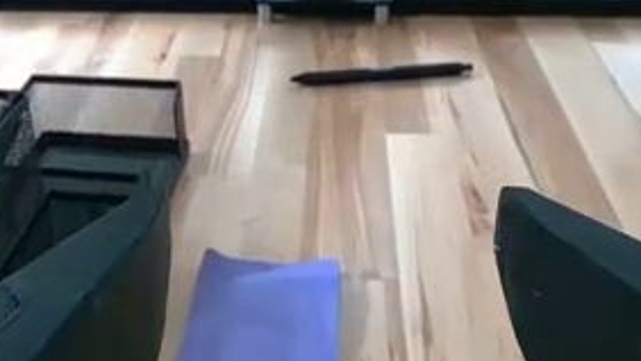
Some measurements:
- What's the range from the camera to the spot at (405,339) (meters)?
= 0.379
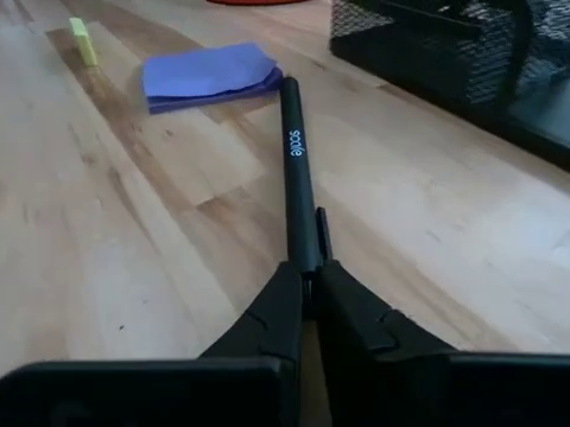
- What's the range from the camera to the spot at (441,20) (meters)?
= 0.182
